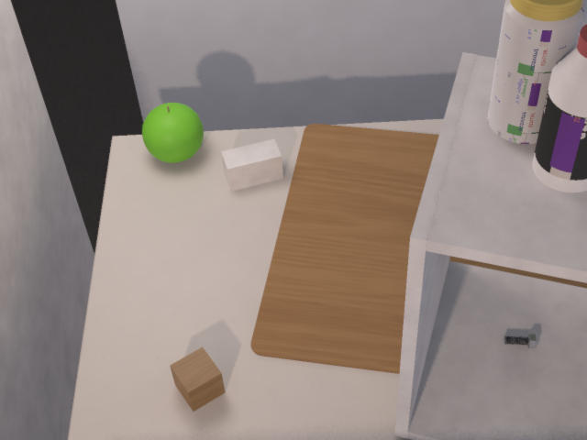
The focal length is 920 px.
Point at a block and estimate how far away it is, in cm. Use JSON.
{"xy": [197, 379], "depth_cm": 100.3}
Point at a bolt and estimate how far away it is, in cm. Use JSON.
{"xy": [522, 340], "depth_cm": 103.3}
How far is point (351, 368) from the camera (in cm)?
105.1
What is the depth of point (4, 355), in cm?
106.9
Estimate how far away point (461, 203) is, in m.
0.763
